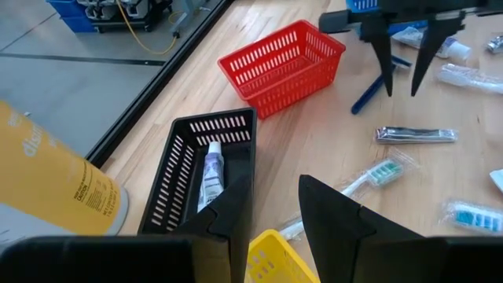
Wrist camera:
To bring the fingertips to the yellow basket at (277, 266), the gripper must move 0.4 inches right, 4.7 inches down and 2.9 inches forward.
Centering the tool tip on the toothbrush at (387, 171) calls for a sideways translation of 4.9 inches right.
The picture puts the black basket at (228, 126) at a depth of 12.9 inches.
To grasp the black basket at (228, 126), the jaws have to slide left.
The fingertips would draw level with the toothbrush at (387, 171) after a forward move of 5.4 inches.
